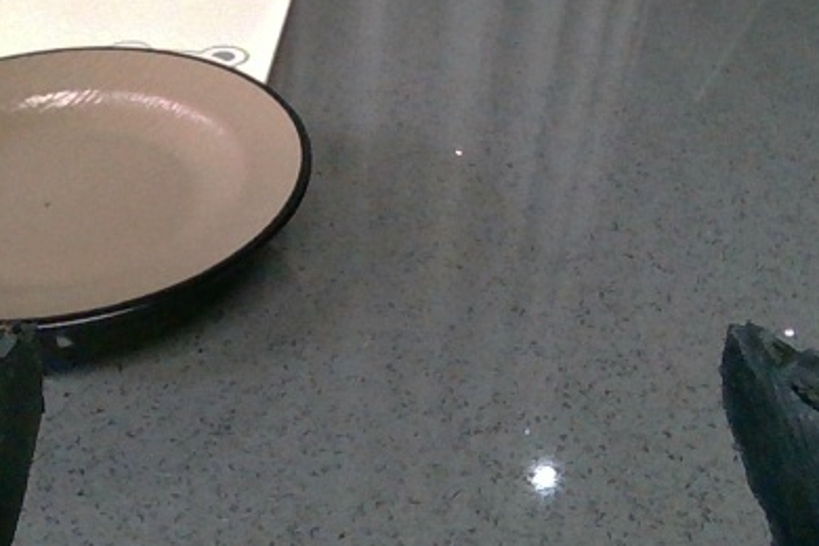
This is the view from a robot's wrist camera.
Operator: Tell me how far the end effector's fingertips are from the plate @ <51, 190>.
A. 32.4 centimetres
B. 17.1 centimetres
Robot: A.
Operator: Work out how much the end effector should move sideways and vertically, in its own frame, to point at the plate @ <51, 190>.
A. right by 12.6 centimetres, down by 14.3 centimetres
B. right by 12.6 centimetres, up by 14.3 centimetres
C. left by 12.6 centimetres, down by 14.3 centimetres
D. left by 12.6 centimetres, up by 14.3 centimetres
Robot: C.
